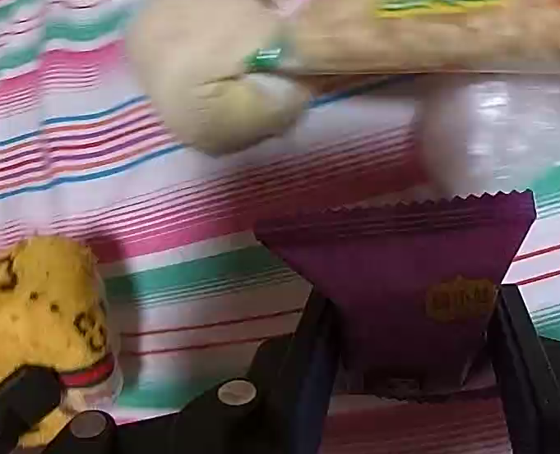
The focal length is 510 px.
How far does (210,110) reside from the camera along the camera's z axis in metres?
0.172

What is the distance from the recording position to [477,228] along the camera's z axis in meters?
0.076

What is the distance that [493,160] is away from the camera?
13.5 cm

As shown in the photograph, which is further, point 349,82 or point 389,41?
point 349,82

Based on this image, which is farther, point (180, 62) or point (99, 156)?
point (99, 156)

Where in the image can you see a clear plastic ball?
(506, 123)

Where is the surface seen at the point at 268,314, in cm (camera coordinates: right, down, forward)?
(-0.5, 3.1, 17.9)

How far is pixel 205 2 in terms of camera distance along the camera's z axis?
0.552 ft

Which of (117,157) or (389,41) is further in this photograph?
(117,157)

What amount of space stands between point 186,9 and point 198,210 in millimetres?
76

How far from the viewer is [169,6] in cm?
17.3

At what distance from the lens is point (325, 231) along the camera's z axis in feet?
0.281

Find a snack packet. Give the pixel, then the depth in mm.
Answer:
(415, 287), 89 mm

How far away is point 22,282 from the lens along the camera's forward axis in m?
0.156

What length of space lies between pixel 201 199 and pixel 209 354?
0.195ft

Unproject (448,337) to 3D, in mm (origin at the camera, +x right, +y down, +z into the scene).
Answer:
(33, 23, 98)

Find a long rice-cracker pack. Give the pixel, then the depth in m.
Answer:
(481, 25), 0.108 m

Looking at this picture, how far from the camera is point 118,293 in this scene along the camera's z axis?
21.2cm

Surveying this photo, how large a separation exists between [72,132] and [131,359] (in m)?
0.111

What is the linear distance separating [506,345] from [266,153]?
0.125m
